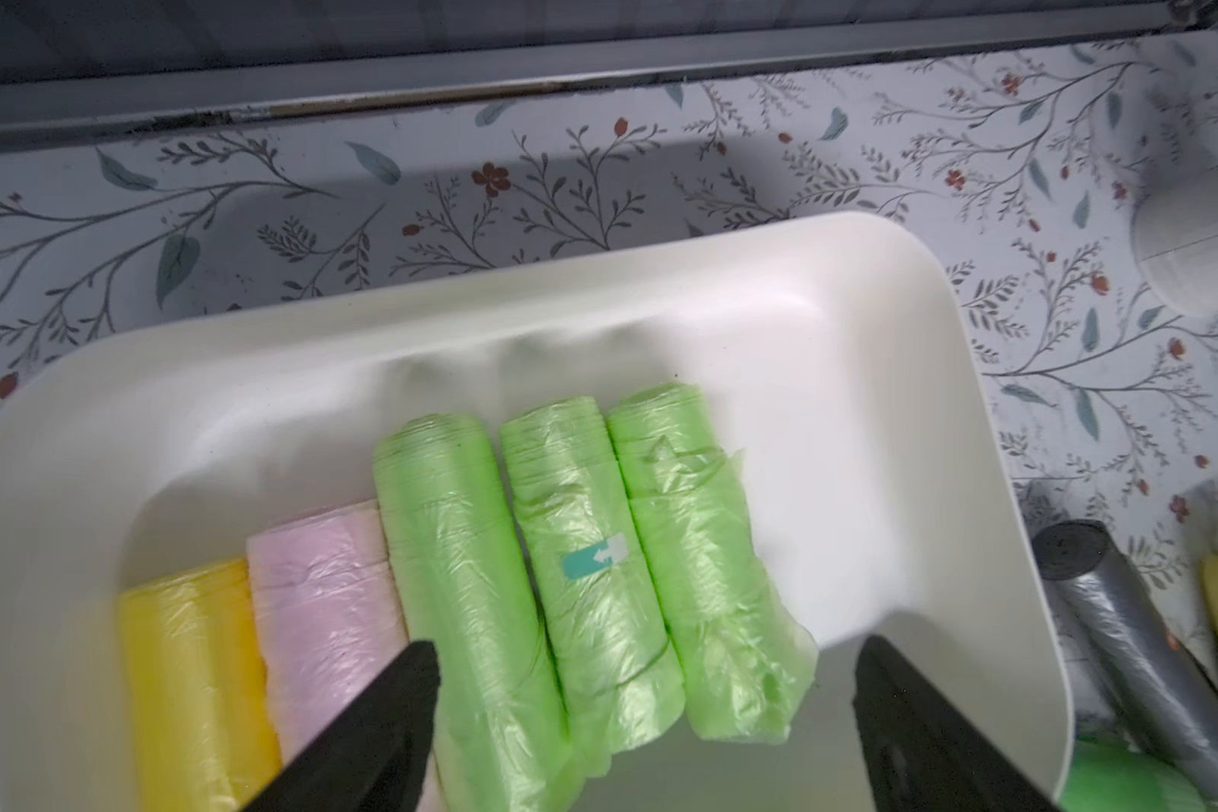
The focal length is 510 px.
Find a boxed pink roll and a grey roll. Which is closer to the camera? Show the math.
Boxed pink roll: at (326, 598), depth ≈ 18.6 cm
Grey roll: at (1129, 631), depth ≈ 27.3 cm
Compare the depths: 18.6 < 27.3
Closer to the camera: boxed pink roll
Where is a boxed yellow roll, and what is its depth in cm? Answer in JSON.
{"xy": [184, 670], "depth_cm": 17.6}
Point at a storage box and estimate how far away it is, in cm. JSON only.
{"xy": [271, 394], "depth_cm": 22.5}
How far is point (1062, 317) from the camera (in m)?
0.344
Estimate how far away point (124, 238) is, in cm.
23.0
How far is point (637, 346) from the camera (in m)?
0.270
